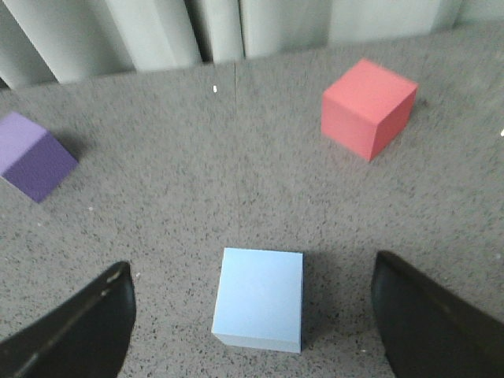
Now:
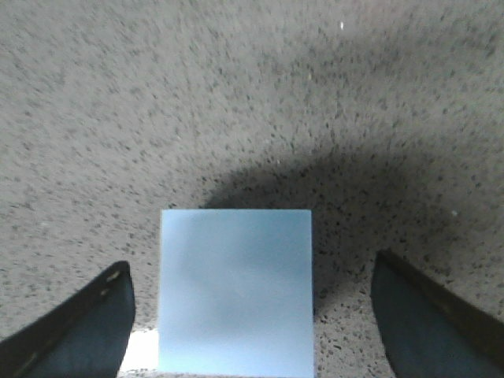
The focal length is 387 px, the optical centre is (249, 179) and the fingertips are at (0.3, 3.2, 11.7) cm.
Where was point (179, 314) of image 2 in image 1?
[227, 303]
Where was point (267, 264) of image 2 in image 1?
[277, 279]
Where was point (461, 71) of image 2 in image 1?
[395, 204]
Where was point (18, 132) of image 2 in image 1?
[134, 218]
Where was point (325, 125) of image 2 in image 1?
[317, 227]
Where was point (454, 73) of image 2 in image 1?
[391, 205]
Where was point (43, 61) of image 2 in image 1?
[157, 181]
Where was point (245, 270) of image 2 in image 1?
[265, 281]
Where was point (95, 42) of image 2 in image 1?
[189, 173]
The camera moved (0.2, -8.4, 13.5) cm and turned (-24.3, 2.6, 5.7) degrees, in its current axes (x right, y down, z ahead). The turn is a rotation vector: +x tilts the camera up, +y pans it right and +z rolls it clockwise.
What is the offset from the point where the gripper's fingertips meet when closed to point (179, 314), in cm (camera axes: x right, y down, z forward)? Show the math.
Match in image 1: (227, 303)
Lens distortion: small
Corrected for the turn = (227, 303) rotated by (24.3, -2.6, -5.7) degrees = (214, 137)
Parallax in y = 137 - 314 = -177 px
Pixels from centre = 137 - 179 = -42 px
Depth = (focal length * move down - pixels from centre * move ahead) / parallax = (387 * (-8.4) - (-42) * 13.5) / (-177) = (-3250.8 - (-567)) / (-177) = -2683.8 / (-177) = 15.2 cm
Right of the camera = (x - centre x) * depth / focal length = (179 - 249) * 15.2 / 387 = -2.7 cm
Down from the camera = (y - centre y) * depth / focal length = (314 - 179) * 15.2 / 387 = 5.3 cm
Offset = (right, down, depth) - fingertips = (-2.7, 5.3, 15.2) - (0.3, 3.2, 11.7) = (-3.0, 2.1, 3.5) cm
Between the fingers? no
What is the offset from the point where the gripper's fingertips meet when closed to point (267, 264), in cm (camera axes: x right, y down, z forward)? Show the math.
Match in image 1: (277, 279)
Lens distortion: small
Corrected for the turn = (277, 279) rotated by (24.3, -2.6, -5.7) degrees = (260, 110)
Parallax in y = 110 - 264 = -154 px
Pixels from centre = 110 - 179 = -69 px
Depth = (focal length * move down - pixels from centre * move ahead) / parallax = (387 * (-8.4) - (-69) * 13.5) / (-154) = (-3250.8 - (-931.5)) / (-154) = -2319.3 / (-154) = 15.1 cm
Right of the camera = (x - centre x) * depth / focal length = (267 - 249) * 15.1 / 387 = 0.7 cm
Down from the camera = (y - centre y) * depth / focal length = (264 - 179) * 15.1 / 387 = 3.3 cm
Offset = (right, down, depth) - fingertips = (0.7, 3.3, 15.1) - (0.3, 3.2, 11.7) = (0.4, 0.1, 3.4) cm
Between the fingers? no
